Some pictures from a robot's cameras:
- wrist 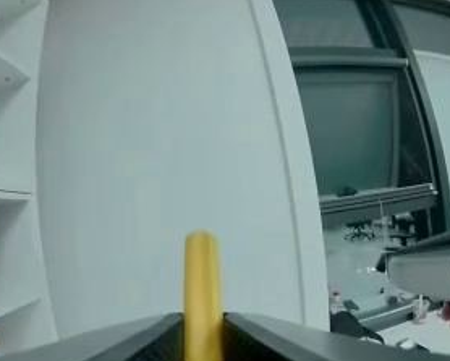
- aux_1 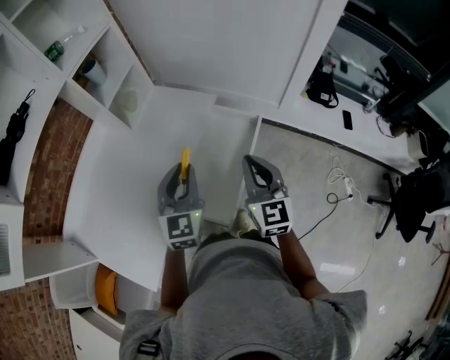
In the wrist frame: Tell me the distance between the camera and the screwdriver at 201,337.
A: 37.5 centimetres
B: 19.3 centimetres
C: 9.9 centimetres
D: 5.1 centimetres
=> C
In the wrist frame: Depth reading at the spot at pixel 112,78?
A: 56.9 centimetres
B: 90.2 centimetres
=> B
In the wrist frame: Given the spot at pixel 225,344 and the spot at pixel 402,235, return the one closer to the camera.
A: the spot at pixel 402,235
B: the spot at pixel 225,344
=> B
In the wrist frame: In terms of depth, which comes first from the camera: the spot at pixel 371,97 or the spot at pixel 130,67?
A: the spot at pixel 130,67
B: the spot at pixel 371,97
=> A
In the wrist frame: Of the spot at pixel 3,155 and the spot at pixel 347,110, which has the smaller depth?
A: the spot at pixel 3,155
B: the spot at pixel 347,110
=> A
